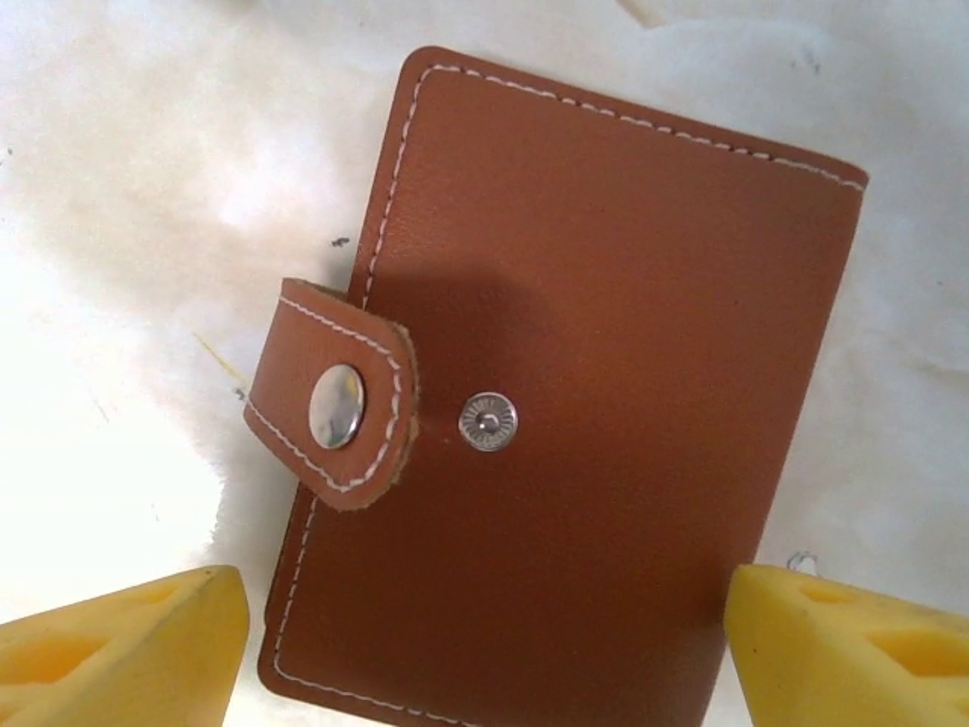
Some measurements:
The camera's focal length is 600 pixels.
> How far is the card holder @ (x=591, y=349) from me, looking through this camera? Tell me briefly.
The depth of the card holder is 9.1 centimeters.
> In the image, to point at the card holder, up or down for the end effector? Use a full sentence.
Pointing the TCP at the card holder means moving it in the image up.
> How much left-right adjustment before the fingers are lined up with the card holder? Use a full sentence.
I need to move sideways to line up with the card holder, and the move is 1.6 centimeters right.
